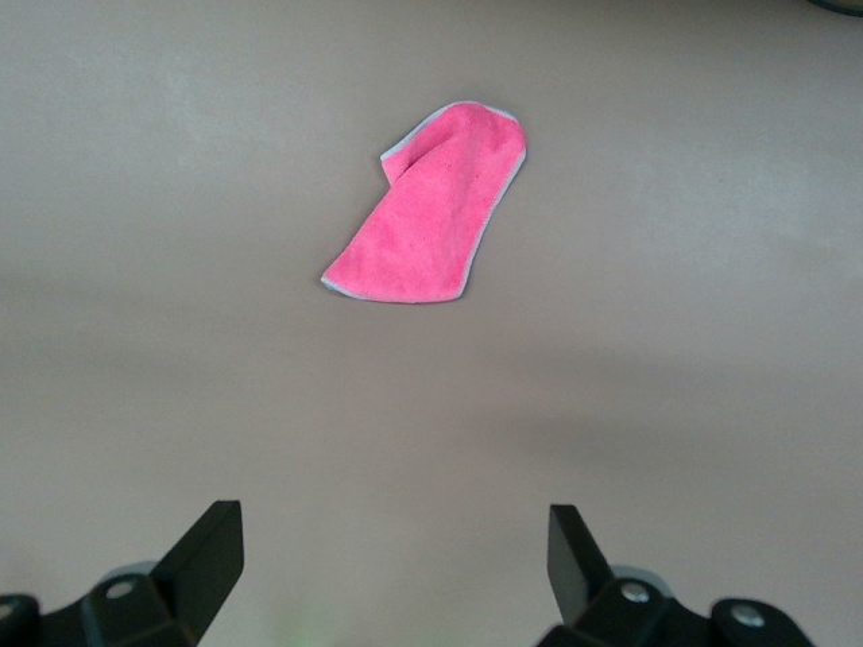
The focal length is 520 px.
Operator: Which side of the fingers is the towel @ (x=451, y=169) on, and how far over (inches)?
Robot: right 1.2 inches
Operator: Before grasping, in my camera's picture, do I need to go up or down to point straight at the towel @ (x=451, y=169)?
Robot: up
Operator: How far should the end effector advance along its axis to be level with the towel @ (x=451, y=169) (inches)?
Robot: 15.0 inches
